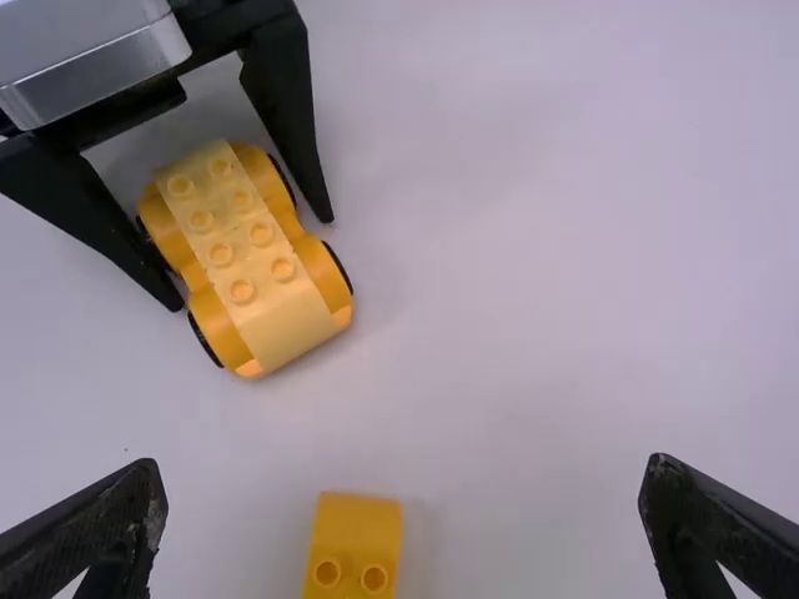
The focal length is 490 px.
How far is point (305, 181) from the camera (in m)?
0.204
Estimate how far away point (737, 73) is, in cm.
27.7
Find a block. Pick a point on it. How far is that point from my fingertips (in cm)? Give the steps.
Where the fingertips would meet: at (404, 484), depth: about 9.5 cm
Block: at (353, 539), depth: about 16.9 cm
Ahead = object depth - fingertip depth = 16.9 - 9.5 = 7.4 cm
Right of the fingertips: about -1.7 cm
Down from the fingertips: about 4.6 cm
Total distance = sqrt(ahead^2 + right^2 + down^2) = sqrt(7.4^2 + (-1.7)^2 + 4.6^2) = 8.9 cm
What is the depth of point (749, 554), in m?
0.066
